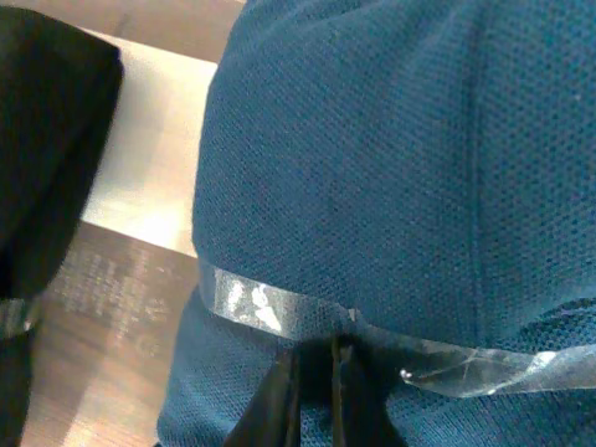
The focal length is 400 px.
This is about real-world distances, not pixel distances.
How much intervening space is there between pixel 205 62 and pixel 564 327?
13.5cm

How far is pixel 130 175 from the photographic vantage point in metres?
0.15

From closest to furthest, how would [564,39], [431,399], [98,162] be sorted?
[564,39] < [431,399] < [98,162]

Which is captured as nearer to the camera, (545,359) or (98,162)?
(545,359)

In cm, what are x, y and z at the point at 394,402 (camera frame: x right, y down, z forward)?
(2.1, 3.8, 8.6)

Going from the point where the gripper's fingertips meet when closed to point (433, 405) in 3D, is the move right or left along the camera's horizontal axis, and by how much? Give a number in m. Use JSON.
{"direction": "right", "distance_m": 0.028}

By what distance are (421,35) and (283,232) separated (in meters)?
0.05

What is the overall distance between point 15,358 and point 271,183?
117 mm

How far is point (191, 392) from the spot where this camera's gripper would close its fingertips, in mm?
30

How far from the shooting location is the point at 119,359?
16.1cm

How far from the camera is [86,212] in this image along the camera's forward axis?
0.518 ft

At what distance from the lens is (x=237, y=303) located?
0.10 meters

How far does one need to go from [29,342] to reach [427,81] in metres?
0.16

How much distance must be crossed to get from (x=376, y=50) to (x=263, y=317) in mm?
62

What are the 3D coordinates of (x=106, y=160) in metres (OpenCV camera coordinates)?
(-0.074, -0.024, 0.155)

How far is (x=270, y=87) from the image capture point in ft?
0.29

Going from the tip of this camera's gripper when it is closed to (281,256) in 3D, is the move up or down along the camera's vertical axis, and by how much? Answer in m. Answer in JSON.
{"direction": "up", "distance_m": 0.027}

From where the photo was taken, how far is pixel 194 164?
150 mm

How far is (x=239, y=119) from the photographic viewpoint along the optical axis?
0.09 metres

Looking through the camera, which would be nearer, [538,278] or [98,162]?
[538,278]

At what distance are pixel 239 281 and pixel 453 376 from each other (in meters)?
0.05

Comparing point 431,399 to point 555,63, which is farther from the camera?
point 431,399

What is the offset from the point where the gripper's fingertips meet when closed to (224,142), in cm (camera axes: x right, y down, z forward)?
(-1.8, -5.4, 0.0)

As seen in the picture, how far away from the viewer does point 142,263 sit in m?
0.16

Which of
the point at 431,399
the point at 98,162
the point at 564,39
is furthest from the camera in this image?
the point at 98,162

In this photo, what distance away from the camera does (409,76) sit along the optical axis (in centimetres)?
7.4

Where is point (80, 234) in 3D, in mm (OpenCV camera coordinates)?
(-86, 4, 159)
